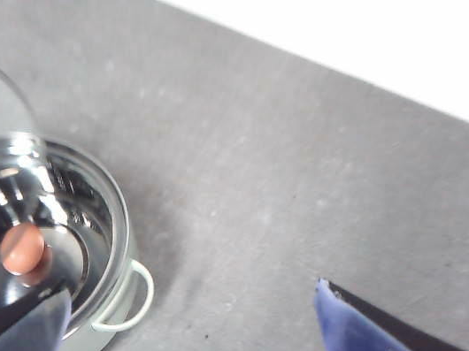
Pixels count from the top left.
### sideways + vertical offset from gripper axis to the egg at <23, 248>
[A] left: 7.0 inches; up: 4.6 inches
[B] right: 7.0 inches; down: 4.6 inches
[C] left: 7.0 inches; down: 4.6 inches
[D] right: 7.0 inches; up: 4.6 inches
C

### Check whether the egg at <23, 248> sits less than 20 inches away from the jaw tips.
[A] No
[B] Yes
B

